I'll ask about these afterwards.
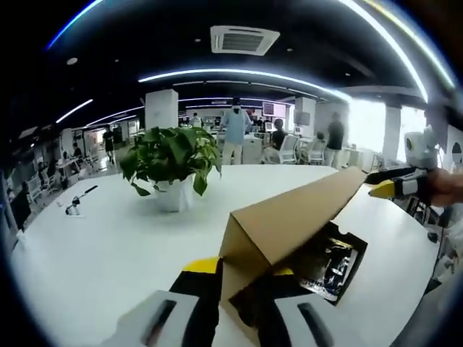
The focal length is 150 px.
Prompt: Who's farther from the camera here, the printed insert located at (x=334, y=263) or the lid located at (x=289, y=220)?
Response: The printed insert.

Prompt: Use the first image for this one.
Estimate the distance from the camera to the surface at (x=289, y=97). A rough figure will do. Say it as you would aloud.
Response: Four hundred eighty-six centimetres.

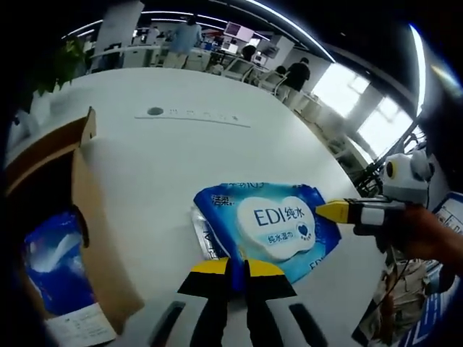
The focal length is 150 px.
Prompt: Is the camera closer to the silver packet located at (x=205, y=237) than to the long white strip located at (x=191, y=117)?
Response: Yes.

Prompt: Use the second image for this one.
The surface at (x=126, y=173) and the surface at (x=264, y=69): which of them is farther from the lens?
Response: The surface at (x=264, y=69).

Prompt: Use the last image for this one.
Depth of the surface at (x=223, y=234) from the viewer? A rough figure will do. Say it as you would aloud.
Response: Twelve centimetres.

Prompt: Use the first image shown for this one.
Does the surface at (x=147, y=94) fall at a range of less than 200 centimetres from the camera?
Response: No.

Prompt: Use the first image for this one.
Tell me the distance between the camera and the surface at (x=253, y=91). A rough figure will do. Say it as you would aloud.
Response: Four hundred sixty-seven centimetres.

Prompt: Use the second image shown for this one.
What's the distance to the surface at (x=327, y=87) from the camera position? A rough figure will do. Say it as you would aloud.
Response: Three hundred three centimetres.

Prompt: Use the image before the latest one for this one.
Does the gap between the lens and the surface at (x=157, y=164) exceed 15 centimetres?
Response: Yes.

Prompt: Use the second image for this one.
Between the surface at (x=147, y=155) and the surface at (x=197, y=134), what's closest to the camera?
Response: The surface at (x=147, y=155).

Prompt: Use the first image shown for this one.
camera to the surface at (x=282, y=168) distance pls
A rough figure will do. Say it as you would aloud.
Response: Ninety-nine centimetres.

